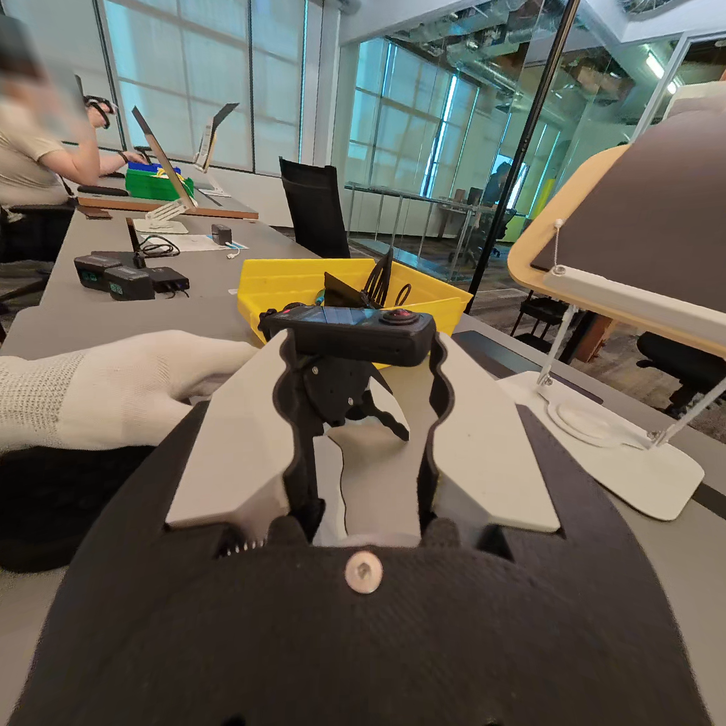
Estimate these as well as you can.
In camera coordinates, the spot at pixel (218,328) has a depth of 474 mm.
Along the camera's viewing axis, the spot at pixel (309,46) is 4174 mm out.
The spot at pixel (296,270) sits 495 mm from the camera.
The spot at pixel (6,246) sits 1490 mm from the camera.
From where the picture was taken, the spot at pixel (639,205) is about 345 mm away.
